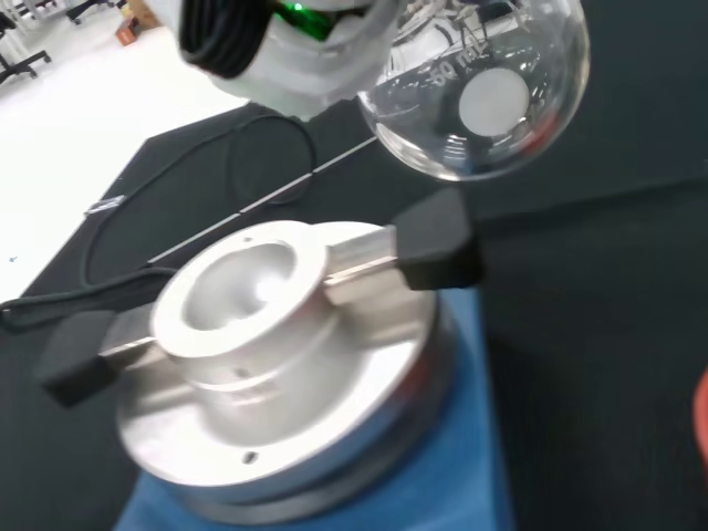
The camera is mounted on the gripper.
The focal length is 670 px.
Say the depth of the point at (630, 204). ~15.7 inches.
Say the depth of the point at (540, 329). ~13.8 inches.
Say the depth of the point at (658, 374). ~12.0 inches.
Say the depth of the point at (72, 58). ~222.1 inches.
